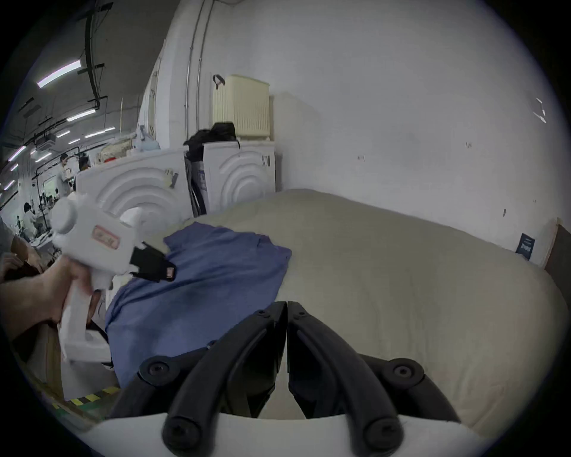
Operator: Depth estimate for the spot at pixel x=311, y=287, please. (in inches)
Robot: 12.6 inches
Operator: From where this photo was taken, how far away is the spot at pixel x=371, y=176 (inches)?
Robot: 34.9 inches
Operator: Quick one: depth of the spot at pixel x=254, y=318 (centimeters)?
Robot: 8.2 centimeters
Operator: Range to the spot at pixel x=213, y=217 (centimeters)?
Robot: 67.7 centimeters
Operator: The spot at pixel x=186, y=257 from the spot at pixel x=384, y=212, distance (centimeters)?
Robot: 87.0 centimeters
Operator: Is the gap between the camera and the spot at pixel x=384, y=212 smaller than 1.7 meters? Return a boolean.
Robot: true
